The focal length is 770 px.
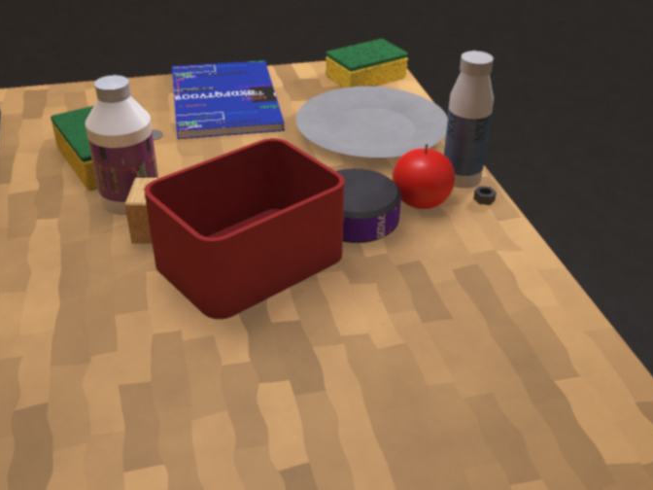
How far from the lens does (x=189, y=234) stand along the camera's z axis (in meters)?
0.598

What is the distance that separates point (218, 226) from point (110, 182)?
11.1 centimetres

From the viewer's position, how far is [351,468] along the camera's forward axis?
51.7 centimetres

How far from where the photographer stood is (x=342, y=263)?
27.38 inches

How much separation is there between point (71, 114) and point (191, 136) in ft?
0.427

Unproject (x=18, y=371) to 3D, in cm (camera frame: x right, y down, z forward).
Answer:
(-23.1, 9.5, 58.5)

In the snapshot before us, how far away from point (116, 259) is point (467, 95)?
1.192ft

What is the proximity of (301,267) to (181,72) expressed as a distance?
44.0cm

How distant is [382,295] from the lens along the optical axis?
661 millimetres

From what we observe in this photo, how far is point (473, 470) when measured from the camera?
51.6 cm

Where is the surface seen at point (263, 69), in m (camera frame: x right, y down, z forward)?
(-0.081, -0.228, 1.006)

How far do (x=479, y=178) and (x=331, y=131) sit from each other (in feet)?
0.608

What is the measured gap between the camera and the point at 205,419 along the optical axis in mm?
550

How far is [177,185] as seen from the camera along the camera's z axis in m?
0.670

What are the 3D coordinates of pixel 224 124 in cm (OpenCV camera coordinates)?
(-11.5, -13.7, 88.2)

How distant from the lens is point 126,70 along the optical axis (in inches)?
109.00

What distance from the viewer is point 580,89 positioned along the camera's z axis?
2.688 meters
